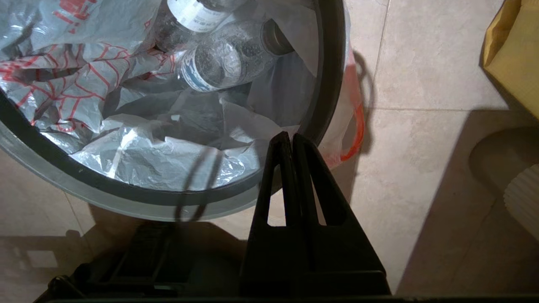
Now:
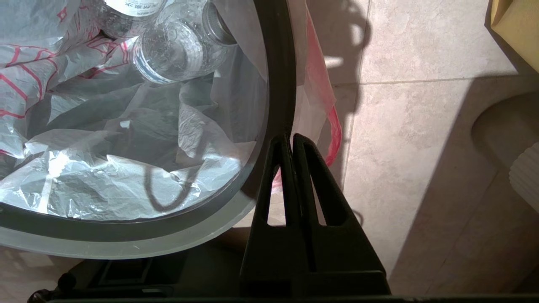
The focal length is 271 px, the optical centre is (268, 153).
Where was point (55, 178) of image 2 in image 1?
[123, 150]
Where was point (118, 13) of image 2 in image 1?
[183, 27]
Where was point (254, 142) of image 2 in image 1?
[298, 125]
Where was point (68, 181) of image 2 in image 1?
[132, 154]
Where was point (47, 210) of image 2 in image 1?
[115, 176]
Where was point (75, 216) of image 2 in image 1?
[135, 184]
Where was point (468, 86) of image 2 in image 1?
[465, 117]
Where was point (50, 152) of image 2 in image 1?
[124, 128]
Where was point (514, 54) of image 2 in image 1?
[504, 92]
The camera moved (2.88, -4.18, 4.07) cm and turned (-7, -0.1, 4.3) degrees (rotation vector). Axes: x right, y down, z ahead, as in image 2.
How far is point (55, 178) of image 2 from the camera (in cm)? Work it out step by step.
In image 1: (123, 150)
Lens distortion: small
With the camera's turn undone = (123, 150) rotated by (7, 0.1, -4.3) degrees = (122, 128)
Disparity in x = 122 - 55 = 67 px
Pixels from centre = 122 - 268 = -146 px
Depth = (focal length * move right - pixels from centre * move ahead) / disparity = (271 * 2.88 - (-146) * 4.07) / 67 = (780.48 - (-594.22)) / 67 = 1374.7 / 67 = 20.5 cm
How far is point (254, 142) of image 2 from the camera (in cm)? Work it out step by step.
In image 1: (298, 125)
Lens distortion: small
With the camera's turn undone = (298, 125) rotated by (7, 0.1, -4.3) degrees = (296, 89)
Disparity in y = 89 - 142 = -53 px
Pixels from centre = 89 - 153 = -64 px
Depth = (focal length * move down - pixels from centre * move ahead) / disparity = (271 * (-4.18) - (-64) * 4.07) / (-53) = (-1132.78 - (-260.48)) / (-53) = -872.3 / (-53) = 16.5 cm
